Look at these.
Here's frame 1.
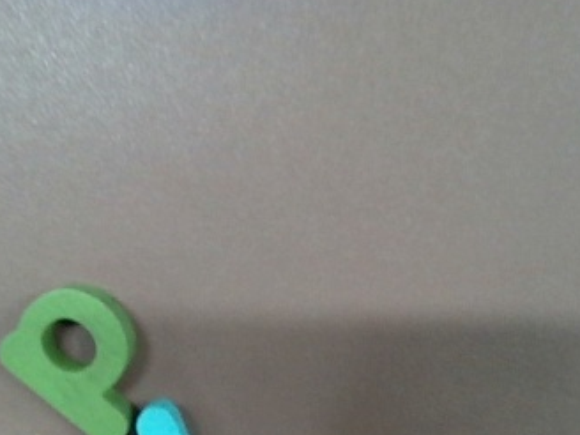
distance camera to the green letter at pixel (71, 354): 14.4 centimetres
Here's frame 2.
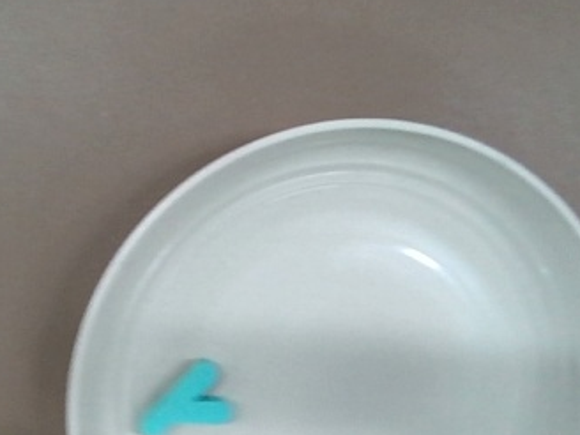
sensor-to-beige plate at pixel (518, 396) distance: 25.9 centimetres
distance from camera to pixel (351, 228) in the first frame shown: 14.7 centimetres
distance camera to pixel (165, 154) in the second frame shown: 24.2 centimetres
